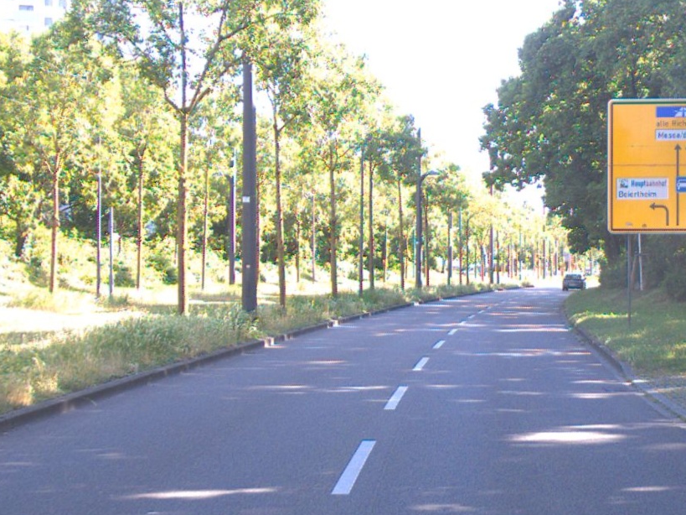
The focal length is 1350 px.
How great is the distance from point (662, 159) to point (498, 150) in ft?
128

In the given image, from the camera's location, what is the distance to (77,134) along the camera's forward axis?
45303 millimetres

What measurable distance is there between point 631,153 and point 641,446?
19721 mm

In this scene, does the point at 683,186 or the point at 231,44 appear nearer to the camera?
the point at 231,44

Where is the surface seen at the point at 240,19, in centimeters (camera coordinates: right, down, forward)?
(-195, -436, 2649)

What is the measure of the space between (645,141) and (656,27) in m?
22.8

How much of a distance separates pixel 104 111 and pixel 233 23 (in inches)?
907

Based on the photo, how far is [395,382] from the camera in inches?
742

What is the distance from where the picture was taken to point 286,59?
85.7 ft

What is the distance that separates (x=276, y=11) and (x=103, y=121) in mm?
21203

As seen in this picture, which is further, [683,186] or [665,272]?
[665,272]

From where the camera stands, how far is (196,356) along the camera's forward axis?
2140 centimetres

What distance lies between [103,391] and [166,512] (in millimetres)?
7377

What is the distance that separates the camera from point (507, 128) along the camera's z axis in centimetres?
6970

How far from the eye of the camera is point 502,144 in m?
68.1

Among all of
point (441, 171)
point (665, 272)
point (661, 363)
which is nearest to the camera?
point (661, 363)

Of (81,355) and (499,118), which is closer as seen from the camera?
(81,355)

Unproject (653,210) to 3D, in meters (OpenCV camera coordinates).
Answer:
(7.19, -1.05, 30.85)

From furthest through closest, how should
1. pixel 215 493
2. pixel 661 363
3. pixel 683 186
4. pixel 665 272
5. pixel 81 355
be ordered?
pixel 665 272 > pixel 683 186 > pixel 661 363 > pixel 81 355 > pixel 215 493

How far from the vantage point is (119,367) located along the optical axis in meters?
18.1

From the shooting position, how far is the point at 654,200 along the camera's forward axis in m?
30.8

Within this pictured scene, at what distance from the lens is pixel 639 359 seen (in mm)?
21580

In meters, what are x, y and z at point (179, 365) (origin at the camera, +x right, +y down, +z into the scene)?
(-2.31, 1.46, 19.64)
